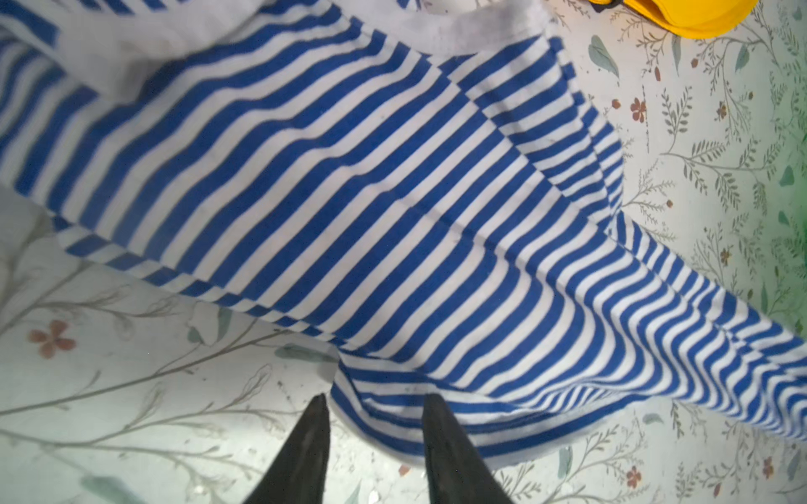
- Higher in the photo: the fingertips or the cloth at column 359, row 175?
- The cloth at column 359, row 175
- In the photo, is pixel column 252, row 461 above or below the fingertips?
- Below
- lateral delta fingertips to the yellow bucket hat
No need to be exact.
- Right: 8 in
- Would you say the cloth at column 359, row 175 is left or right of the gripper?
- Left
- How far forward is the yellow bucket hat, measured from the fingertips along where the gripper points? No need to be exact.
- 7 in
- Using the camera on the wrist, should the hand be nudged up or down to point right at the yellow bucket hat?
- Up
